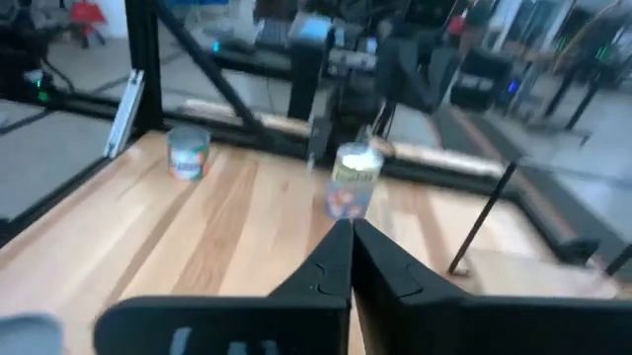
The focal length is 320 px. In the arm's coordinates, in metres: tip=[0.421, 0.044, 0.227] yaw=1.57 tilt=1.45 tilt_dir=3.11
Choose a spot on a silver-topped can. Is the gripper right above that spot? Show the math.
Silver-topped can: pixel (358, 163)
Where the gripper would land: below the picture
Offset right in the picture: about 0.063 m
Offset up in the picture: about 0.303 m
Picture right, in the arm's axes = (cos(yaw), sin(yaw)) = (cos(1.57), sin(1.57)) = (0.001, 1.000)
Picture up, in the arm's axes = (-sin(yaw), cos(yaw)) = (-1.000, 0.001)
Move = offset right * picture right + offset up * picture up = 0.063 * (0.001, 1.000) + 0.303 * (-1.000, 0.001) = (-0.303, 0.063) m
Goal = tip + move = (0.421, 0.044) + (-0.303, 0.063) = (0.118, 0.107) m
Distance to move = sqrt((-0.303)^2 + 0.063^2) = 0.309 m
Lined up (within 0.02 m)? 0.309 >= 0.02, so no
